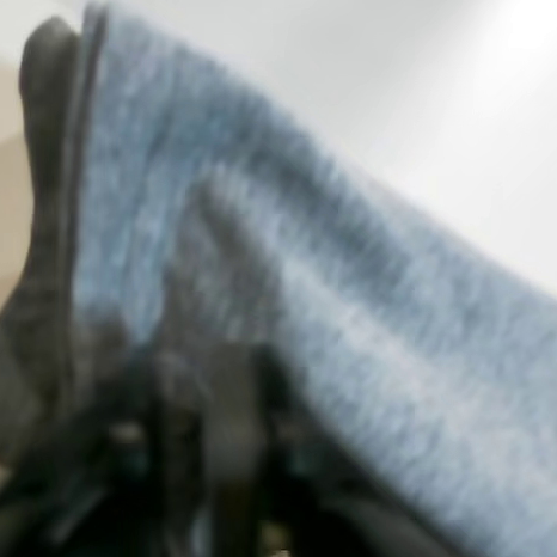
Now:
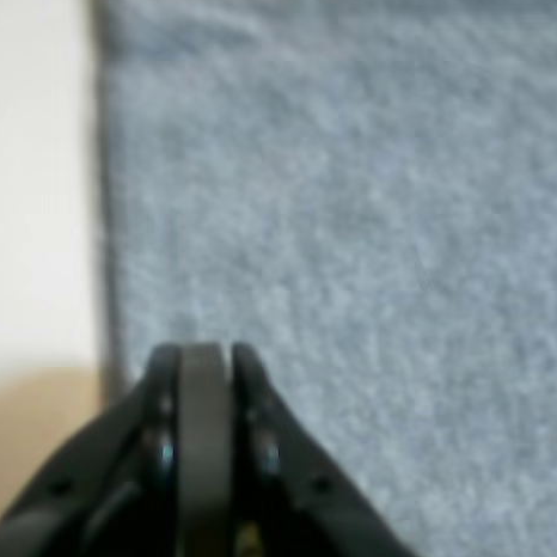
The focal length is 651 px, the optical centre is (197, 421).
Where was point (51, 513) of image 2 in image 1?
on the gripper
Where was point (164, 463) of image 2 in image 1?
on the gripper
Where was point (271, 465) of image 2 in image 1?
on the gripper
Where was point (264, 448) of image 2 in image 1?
on the gripper
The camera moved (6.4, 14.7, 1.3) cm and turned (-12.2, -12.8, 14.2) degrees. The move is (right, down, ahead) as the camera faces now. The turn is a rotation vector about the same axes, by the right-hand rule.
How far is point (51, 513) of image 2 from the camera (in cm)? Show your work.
Same point in image 1: it moves with the camera, so can't triangulate
Estimated depth ≈ 8.1 cm
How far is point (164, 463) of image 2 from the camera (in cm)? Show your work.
Same point in image 1: it moves with the camera, so can't triangulate
Estimated depth ≈ 9.6 cm
